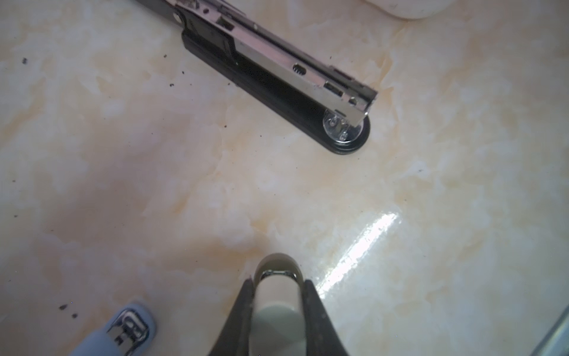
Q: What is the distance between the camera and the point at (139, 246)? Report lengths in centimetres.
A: The point at (139, 246) sits about 13.5 centimetres away.
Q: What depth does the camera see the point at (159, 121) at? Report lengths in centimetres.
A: Roughly 14.3 centimetres.
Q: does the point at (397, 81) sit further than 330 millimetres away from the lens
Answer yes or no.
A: no
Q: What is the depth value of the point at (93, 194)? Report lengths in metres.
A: The depth is 0.138 metres.
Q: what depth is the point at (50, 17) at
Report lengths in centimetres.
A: Close to 15.0 centimetres.
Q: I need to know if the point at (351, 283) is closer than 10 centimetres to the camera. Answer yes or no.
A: no
